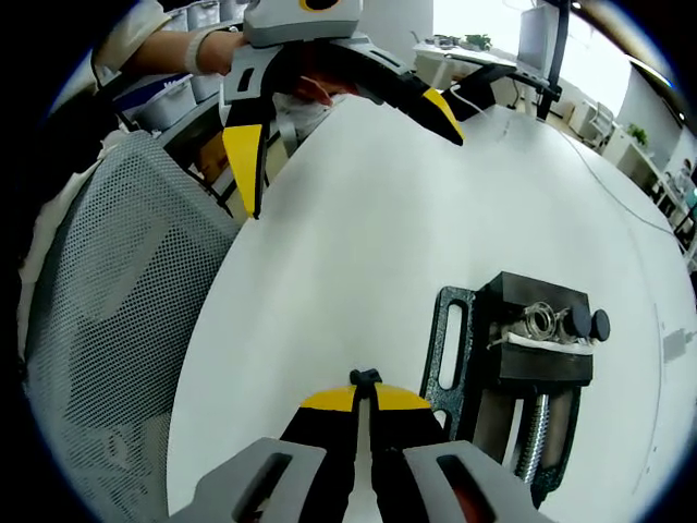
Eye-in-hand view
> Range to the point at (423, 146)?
Roughly 24.7 cm.
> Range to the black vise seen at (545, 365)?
Roughly 8.6 cm.
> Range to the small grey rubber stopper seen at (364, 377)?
Roughly 12.6 cm.
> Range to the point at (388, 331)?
Roughly 14.8 cm.
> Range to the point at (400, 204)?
Roughly 20.0 cm.
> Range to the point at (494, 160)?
Roughly 23.4 cm.
